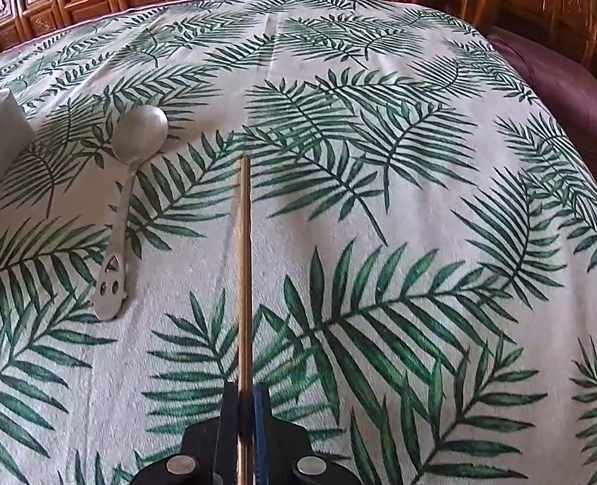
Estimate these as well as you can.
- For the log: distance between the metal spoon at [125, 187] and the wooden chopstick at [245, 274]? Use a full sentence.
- Taking depth into account, the metal spoon at [125, 187] and the wooden chopstick at [245, 274] are 10.6 cm apart.
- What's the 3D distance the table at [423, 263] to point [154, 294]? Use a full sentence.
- As the crow flies, the table at [423, 263] to point [154, 294] is 13.1 cm.
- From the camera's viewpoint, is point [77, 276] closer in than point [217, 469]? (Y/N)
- N.
